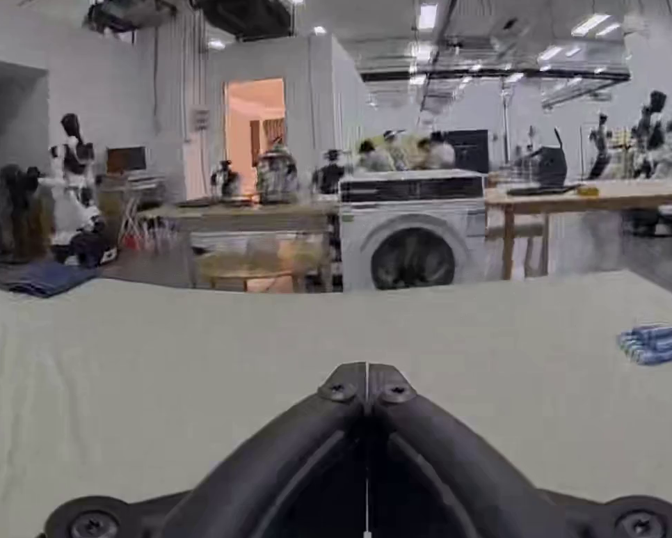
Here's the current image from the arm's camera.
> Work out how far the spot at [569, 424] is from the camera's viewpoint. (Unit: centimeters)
about 47.2 centimeters
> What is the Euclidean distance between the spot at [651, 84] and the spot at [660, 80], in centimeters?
about 18.2 centimeters
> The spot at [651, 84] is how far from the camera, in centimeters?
about 439.6 centimeters
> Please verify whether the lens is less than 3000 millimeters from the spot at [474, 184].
yes
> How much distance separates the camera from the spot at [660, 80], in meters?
about 4.285 meters
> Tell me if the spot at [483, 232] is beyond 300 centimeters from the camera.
no
